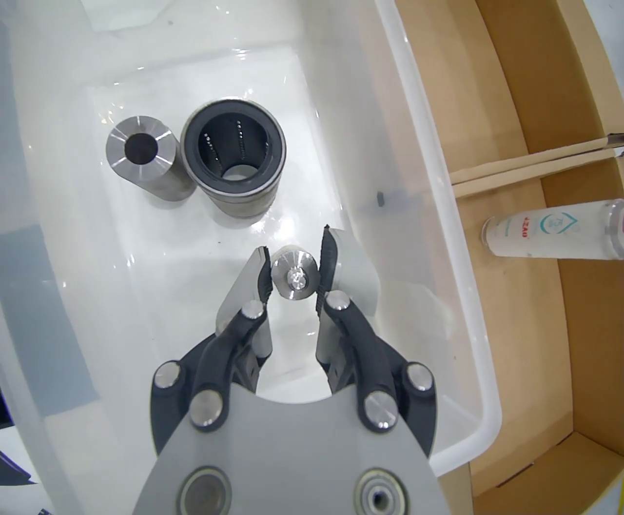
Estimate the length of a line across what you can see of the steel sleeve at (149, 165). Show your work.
Physical size ≈ 3.7 cm
Endpoints: (138, 186), (169, 129)
Size in pixels = √((169 - 138)² + (186 - 129)²) = 65 px
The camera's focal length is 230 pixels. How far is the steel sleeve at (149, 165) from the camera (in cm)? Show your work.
Distance = focal length · physical size / size in pixels = 230 · 3.7 / 65 = 13.1 cm
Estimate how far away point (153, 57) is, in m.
0.167
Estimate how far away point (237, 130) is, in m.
0.132
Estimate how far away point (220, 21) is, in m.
0.155
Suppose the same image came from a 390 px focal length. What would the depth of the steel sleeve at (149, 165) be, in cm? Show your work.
Distance = focal length · physical size / size in pixels = 390 · 3.7 / 65 = 22.2 cm
